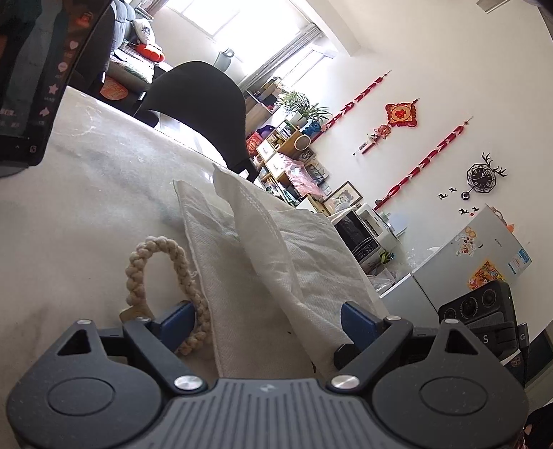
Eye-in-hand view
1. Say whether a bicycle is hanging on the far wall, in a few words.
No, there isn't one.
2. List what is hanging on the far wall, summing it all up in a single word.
Decorations
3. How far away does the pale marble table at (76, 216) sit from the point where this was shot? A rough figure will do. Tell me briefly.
It's roughly 14 centimetres from the lens.
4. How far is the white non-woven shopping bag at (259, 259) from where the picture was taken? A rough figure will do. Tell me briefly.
It's 19 centimetres away.
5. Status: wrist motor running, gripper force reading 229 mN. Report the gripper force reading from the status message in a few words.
229 mN
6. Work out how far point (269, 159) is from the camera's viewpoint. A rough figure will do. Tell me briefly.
Roughly 346 centimetres from the viewpoint.
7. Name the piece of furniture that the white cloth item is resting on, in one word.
Table
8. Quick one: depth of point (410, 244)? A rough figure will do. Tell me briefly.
Roughly 225 centimetres from the viewpoint.
